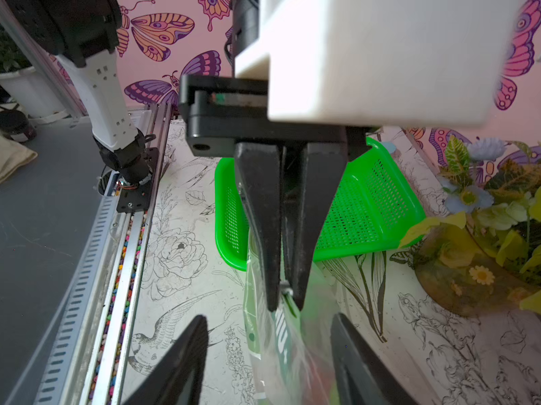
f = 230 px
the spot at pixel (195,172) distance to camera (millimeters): 612
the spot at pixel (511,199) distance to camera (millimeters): 300
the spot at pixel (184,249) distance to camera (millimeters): 488
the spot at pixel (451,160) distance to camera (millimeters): 322
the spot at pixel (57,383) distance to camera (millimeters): 366
